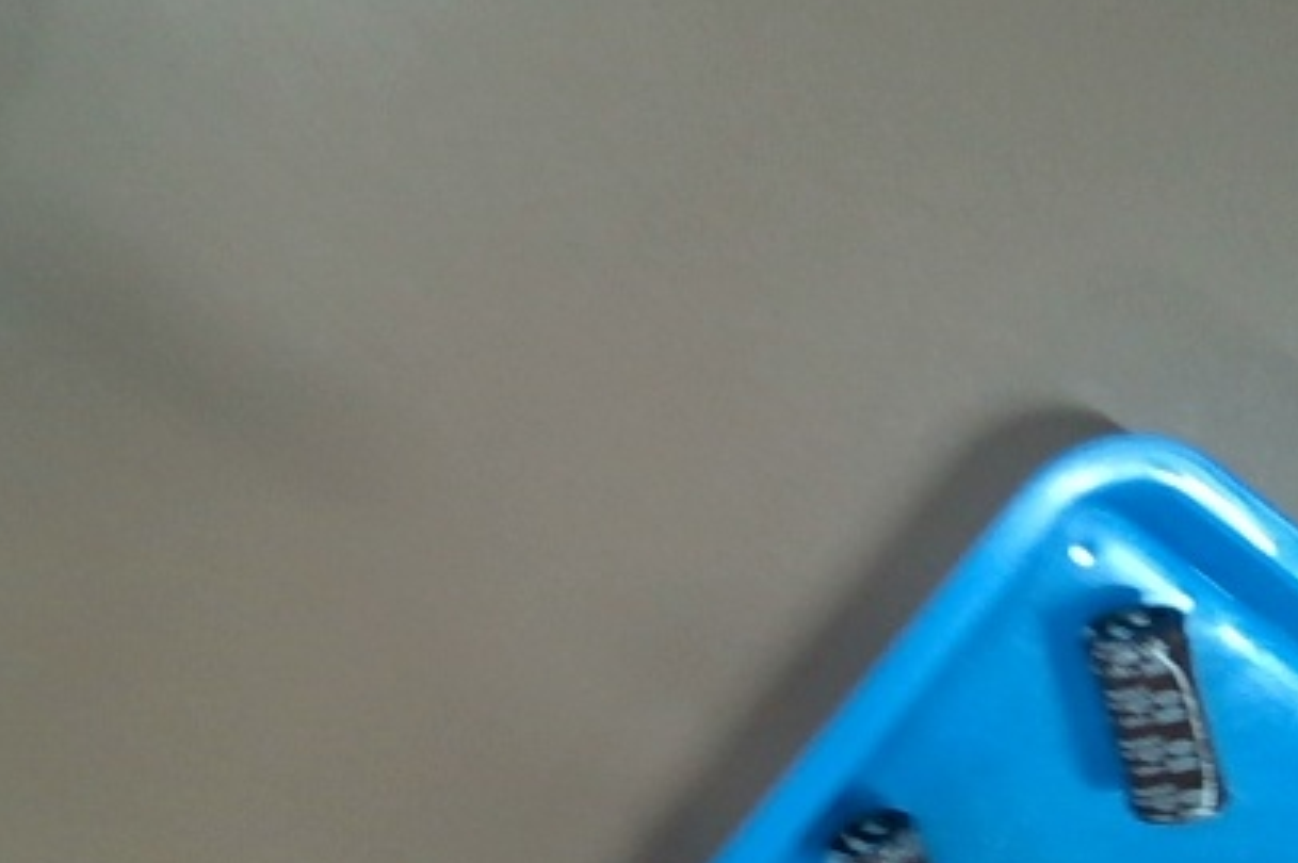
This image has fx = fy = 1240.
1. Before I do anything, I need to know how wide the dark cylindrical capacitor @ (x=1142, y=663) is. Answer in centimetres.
2.5
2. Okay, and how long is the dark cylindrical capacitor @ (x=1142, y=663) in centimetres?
6.5
